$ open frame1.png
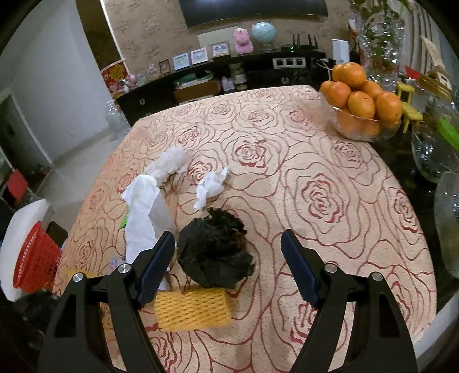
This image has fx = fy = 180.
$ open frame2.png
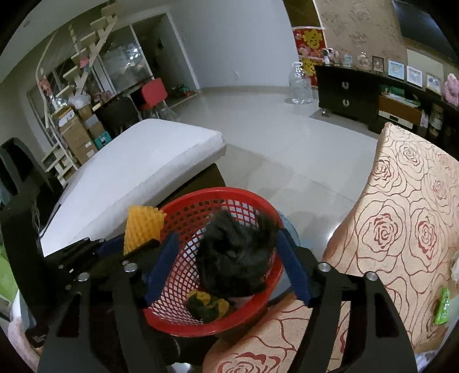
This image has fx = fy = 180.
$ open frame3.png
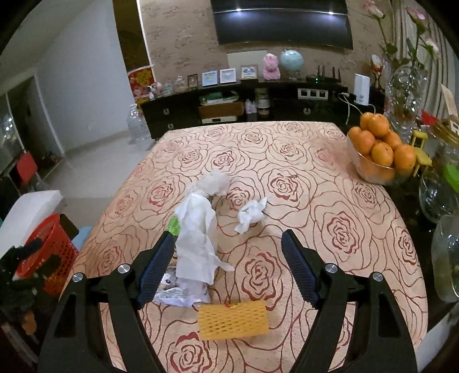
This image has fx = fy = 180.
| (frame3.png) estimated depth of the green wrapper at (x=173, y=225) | 0.26 metres |
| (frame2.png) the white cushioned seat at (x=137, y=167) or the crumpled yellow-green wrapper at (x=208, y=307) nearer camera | the crumpled yellow-green wrapper |
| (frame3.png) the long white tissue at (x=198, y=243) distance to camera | 0.20 metres |
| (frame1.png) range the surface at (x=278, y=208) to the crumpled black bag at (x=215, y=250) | 0.10 metres |
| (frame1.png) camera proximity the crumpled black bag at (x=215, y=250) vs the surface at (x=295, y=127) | the crumpled black bag at (x=215, y=250) |
